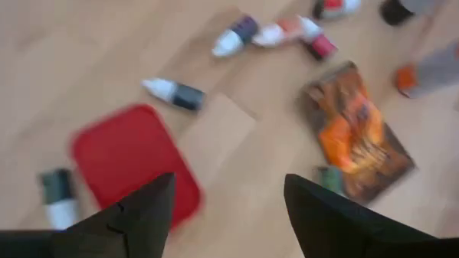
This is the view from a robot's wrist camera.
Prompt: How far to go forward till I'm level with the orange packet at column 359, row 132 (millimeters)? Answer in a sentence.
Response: Only counting the approach direction, the orange packet at column 359, row 132 is forward of the fingertip plane by 121 mm.

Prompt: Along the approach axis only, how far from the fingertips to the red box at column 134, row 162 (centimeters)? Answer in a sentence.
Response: The fingertips would come level with the red box at column 134, row 162 after a forward move of 1.4 cm.

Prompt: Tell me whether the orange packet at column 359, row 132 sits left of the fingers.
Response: no

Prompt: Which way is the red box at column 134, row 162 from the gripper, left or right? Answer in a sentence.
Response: With respect to the fingers, the red box at column 134, row 162 is located on the left.

